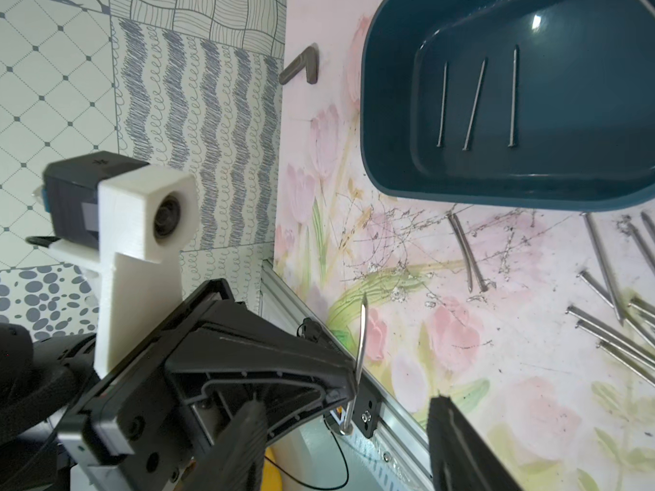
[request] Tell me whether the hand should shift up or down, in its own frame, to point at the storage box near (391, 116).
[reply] up
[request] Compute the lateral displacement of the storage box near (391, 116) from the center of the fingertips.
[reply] right 4.7 centimeters
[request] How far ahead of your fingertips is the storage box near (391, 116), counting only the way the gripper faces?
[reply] 28.7 centimeters
